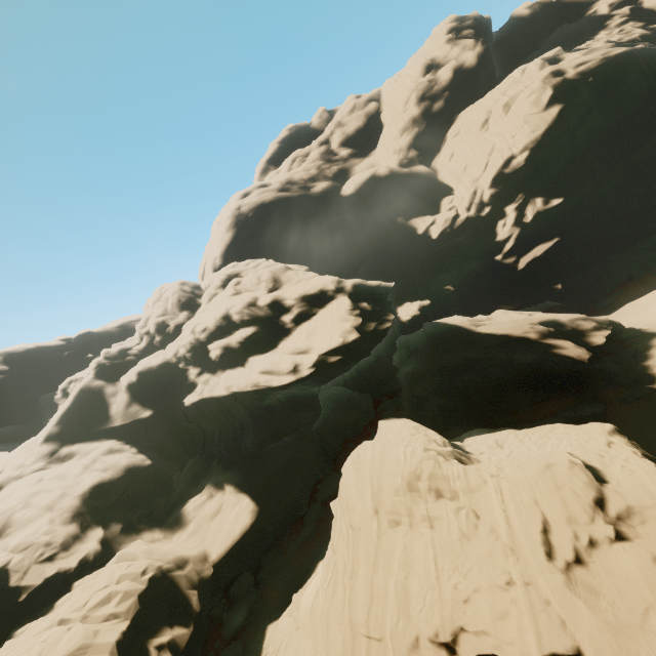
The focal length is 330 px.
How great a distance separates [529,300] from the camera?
53281mm

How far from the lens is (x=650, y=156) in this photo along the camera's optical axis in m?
51.6

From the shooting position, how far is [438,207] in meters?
66.6

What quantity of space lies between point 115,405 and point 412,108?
80.8m

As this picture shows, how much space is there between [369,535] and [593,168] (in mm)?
64852

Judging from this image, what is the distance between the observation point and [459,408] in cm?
3047

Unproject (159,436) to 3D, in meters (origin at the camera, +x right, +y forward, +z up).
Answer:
(-16.95, 32.97, -10.87)

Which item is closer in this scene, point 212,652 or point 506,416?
point 212,652

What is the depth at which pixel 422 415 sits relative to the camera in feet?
106

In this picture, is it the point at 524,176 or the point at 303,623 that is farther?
the point at 524,176

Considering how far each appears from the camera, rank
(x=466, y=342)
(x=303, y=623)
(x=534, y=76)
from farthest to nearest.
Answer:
1. (x=534, y=76)
2. (x=466, y=342)
3. (x=303, y=623)

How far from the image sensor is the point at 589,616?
8828mm

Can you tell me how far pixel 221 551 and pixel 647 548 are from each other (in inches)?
896

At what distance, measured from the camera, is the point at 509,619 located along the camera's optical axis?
919cm

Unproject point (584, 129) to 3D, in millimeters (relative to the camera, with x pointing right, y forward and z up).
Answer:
(41024, 52406, 31689)

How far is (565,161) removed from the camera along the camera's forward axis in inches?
2093

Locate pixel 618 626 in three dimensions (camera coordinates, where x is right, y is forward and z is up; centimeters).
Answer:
(754, 851, -775)

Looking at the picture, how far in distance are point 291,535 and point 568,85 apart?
72.7m

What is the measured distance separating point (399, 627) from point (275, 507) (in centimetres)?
1845

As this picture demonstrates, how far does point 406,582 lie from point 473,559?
2394 millimetres

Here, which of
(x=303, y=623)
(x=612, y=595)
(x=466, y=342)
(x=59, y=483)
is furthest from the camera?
(x=466, y=342)

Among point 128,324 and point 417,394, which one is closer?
point 417,394

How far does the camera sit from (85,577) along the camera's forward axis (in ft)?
62.8
